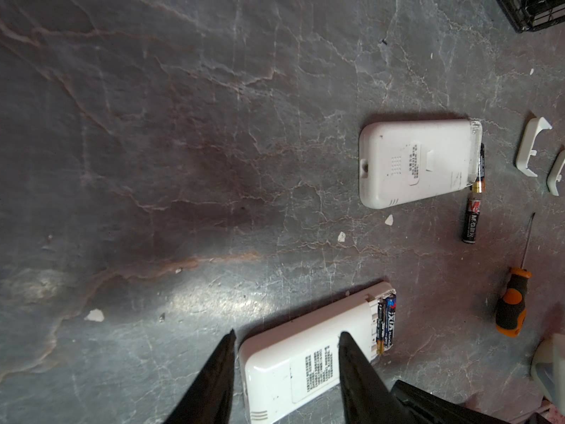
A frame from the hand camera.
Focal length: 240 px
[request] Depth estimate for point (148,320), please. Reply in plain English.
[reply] Maybe 0.121 m.
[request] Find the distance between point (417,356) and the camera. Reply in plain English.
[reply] Depth: 0.240 m.
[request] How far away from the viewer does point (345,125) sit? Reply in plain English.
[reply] Maybe 0.154 m.
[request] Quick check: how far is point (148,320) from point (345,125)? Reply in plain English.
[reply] About 0.153 m.
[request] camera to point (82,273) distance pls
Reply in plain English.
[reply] The camera is 0.106 m from point (82,273).
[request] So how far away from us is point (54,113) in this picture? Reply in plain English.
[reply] Depth: 0.094 m.
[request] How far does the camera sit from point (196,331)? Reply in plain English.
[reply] About 0.133 m.
